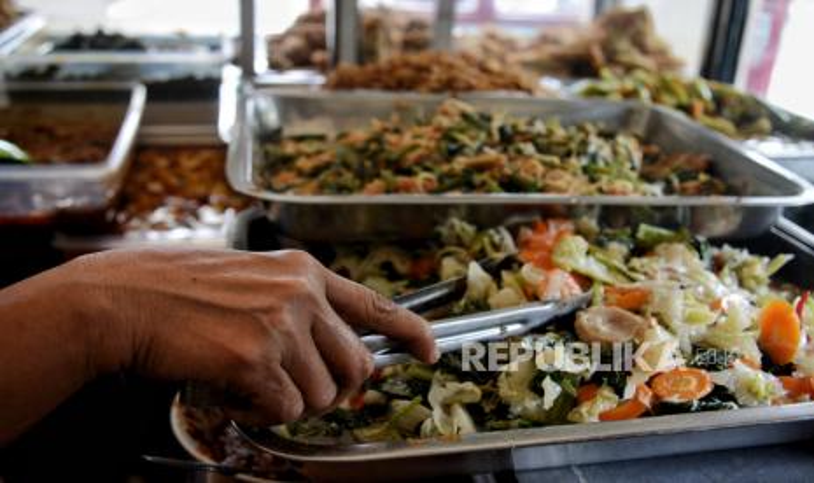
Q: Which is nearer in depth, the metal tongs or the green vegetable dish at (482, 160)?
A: The metal tongs
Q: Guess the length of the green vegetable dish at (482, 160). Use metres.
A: 0.312 metres
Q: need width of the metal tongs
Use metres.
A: 0.034 metres
